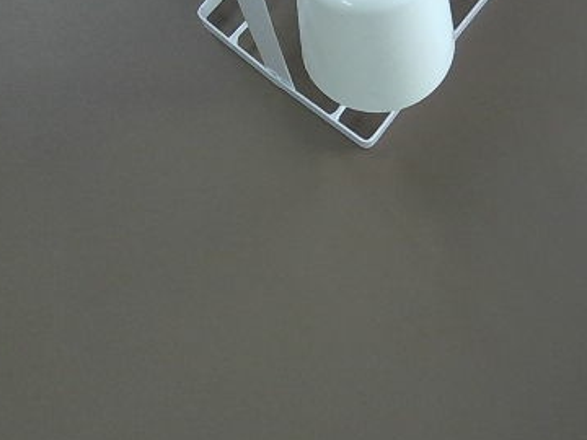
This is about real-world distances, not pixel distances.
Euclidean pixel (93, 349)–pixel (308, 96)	19 centimetres
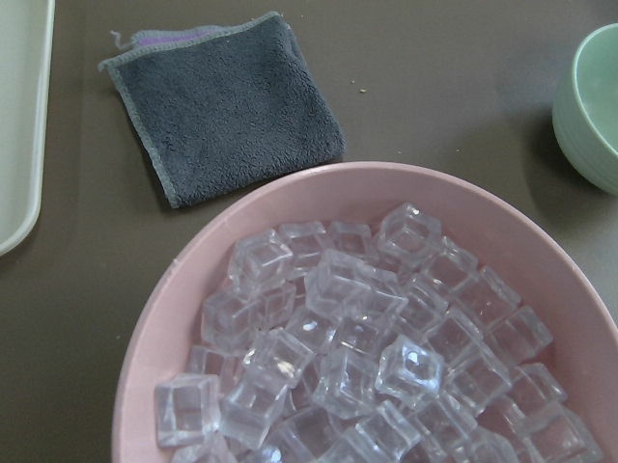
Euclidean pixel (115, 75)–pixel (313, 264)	19 centimetres
